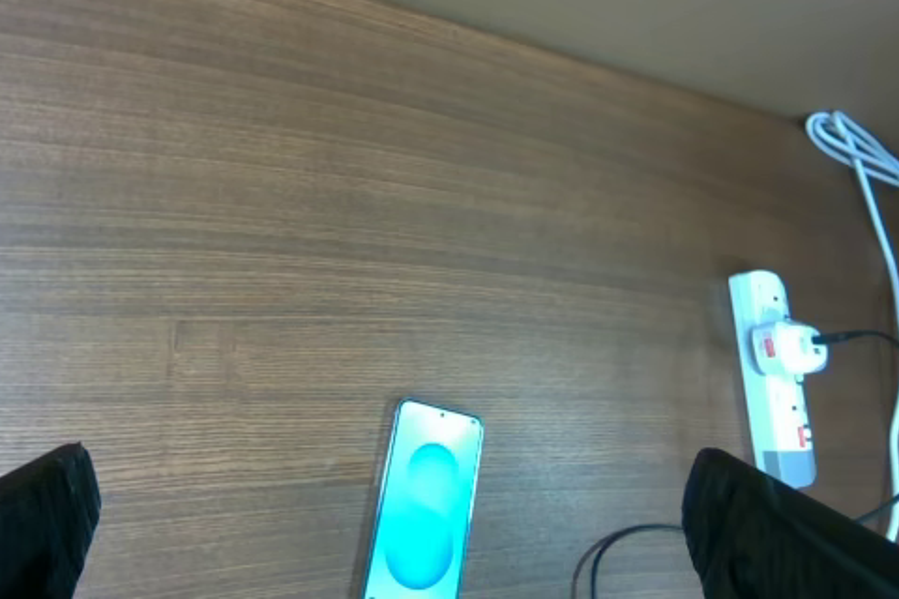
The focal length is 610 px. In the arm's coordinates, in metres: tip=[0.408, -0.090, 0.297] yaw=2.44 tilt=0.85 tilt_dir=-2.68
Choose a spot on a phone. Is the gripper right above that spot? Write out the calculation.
Phone: at (429, 474)
Spot straight below the gripper: (186, 458)
Gap right in the picture ≈ 0.162 m
Gap up in the picture ≈ -0.010 m
Picture right, in the arm's axes = (cos(yaw), sin(yaw)) = (cos(2.44), sin(2.44)) = (-0.764, 0.645)
Picture up, in the arm's axes = (-sin(yaw), cos(yaw)) = (-0.645, -0.764)
Move = gap right × picture right + gap up × picture up = 0.162 × (-0.764, 0.645) + (-0.010) × (-0.645, -0.764) = (-0.117, 0.112) m
Goal = tip + move = (0.408, -0.090) + (-0.117, 0.112) = (0.291, 0.022) m
Length of the move = √((-0.117)² + 0.112²) = 0.162 m
Lined up (within 0.02 m)? 0.162 ≥ 0.02, so no
